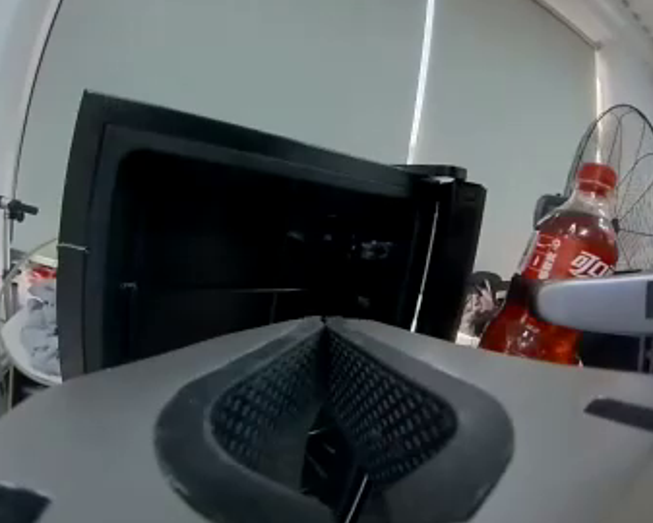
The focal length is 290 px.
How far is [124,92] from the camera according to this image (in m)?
0.89

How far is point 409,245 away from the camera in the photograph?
363mm

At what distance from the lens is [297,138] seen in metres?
1.13

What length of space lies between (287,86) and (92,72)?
0.85 metres

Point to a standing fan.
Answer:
[632,173]

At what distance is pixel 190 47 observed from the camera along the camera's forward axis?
2.930 ft

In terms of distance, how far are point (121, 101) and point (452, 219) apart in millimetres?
353

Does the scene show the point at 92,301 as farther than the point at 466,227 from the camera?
No

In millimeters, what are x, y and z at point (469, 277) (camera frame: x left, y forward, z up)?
(-174, 349, -26)

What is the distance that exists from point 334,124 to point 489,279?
113.6 cm

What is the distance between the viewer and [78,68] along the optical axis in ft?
2.62

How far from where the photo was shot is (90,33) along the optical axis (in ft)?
2.48

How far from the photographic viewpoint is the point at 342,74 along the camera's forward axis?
108.4cm

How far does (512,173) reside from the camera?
1.49 meters

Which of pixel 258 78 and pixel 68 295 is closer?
pixel 68 295

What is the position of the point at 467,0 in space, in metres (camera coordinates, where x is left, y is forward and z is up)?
(-0.828, 1.106, 1.386)

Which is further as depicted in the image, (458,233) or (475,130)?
(475,130)

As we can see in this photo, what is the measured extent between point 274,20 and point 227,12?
0.20 meters
